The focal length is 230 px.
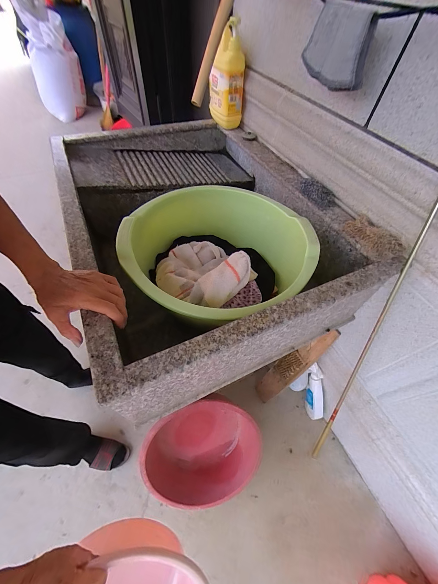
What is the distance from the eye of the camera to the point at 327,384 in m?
0.882

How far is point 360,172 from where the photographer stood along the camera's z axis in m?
0.494

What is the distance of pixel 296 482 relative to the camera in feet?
2.783

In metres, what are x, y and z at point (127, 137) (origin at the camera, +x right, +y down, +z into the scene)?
(-0.291, -0.491, 0.742)

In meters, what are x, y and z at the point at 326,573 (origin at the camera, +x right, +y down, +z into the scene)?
(0.334, 0.874, 0.725)

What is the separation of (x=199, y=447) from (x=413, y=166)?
0.999 metres

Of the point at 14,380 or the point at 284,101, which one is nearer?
the point at 284,101

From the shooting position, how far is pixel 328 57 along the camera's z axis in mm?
426

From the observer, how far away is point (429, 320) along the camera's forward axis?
0.470 m

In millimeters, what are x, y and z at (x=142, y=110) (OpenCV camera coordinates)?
(-505, -1202, 1547)

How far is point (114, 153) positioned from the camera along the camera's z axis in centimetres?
75.5

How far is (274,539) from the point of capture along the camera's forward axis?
75.6 cm

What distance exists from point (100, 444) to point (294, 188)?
1046 millimetres

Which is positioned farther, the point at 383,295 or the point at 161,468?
the point at 161,468

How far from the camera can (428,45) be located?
0.352m

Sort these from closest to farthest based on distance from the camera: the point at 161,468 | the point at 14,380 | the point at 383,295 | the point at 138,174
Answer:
the point at 383,295
the point at 138,174
the point at 161,468
the point at 14,380

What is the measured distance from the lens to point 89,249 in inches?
16.92

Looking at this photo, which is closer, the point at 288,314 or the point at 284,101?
the point at 288,314

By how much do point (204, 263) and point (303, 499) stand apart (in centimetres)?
90.1

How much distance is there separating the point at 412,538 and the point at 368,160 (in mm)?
1099

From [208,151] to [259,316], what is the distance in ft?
2.579

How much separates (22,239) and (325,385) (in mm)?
985

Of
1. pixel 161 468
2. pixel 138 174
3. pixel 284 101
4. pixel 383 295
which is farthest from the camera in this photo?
pixel 161 468
